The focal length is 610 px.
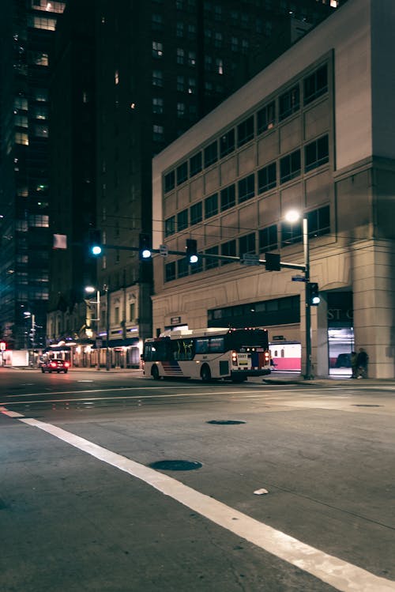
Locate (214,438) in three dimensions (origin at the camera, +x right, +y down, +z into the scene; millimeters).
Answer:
(312, 2612, 11203)

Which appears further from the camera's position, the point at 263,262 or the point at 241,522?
the point at 263,262

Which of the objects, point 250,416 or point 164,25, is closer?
point 250,416

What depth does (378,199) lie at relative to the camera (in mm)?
36219

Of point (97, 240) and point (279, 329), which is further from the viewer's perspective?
point (279, 329)

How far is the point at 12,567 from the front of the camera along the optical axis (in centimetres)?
465

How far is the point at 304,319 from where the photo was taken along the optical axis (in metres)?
41.2

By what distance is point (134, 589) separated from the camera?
166 inches

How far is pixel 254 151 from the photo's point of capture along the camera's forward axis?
49.1 m

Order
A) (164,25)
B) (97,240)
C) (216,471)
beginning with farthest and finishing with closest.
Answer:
(164,25)
(97,240)
(216,471)

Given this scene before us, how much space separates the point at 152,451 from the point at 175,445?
0.75 m

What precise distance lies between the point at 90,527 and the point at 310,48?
4236 cm

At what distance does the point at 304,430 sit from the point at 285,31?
45985mm

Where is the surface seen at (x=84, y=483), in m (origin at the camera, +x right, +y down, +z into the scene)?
(-1.38, 2.30, 7.48)

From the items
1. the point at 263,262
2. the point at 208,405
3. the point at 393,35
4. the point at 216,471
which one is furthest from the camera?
the point at 393,35

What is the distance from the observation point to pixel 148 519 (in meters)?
5.88

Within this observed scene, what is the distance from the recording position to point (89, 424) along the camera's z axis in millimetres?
13352

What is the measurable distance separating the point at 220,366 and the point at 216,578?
30.0m

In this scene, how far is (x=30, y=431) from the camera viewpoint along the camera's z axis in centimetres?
1244

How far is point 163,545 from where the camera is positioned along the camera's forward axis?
5105 mm

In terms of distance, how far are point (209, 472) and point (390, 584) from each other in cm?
403

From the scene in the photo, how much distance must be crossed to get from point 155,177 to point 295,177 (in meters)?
27.2

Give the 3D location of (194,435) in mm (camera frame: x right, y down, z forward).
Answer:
(-53, 2650, 11625)
